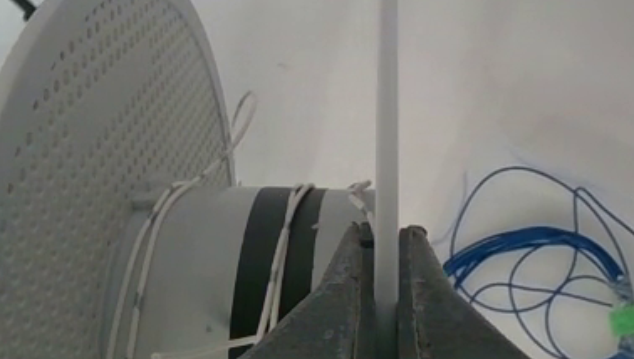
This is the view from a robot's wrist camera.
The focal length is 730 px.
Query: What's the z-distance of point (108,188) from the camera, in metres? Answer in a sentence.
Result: Point (108,188) has a depth from the camera of 0.163 m.
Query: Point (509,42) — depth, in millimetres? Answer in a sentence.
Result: The depth of point (509,42) is 505 mm.
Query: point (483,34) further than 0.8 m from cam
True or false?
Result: false
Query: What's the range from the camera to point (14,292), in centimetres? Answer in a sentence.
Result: From where the picture was taken, point (14,292) is about 12.9 cm away.
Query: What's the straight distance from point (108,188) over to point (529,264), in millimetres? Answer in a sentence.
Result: distance from point (108,188) to point (529,264) is roughly 343 mm
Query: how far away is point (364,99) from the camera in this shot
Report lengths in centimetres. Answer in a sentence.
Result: From the lens, point (364,99) is about 52.4 cm away.
